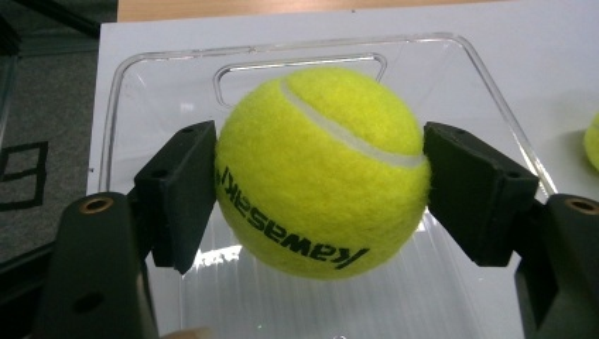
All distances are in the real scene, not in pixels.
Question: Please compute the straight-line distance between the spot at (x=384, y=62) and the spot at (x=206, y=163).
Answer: 0.106m

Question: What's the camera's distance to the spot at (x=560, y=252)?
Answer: 0.062m

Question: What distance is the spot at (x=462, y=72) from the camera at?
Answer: 0.151m

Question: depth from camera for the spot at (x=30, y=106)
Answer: 0.952m

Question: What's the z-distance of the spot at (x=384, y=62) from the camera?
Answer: 0.155m

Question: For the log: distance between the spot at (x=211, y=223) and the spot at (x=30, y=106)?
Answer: 1.135m

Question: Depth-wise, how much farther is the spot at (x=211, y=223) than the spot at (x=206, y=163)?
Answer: 0.075m

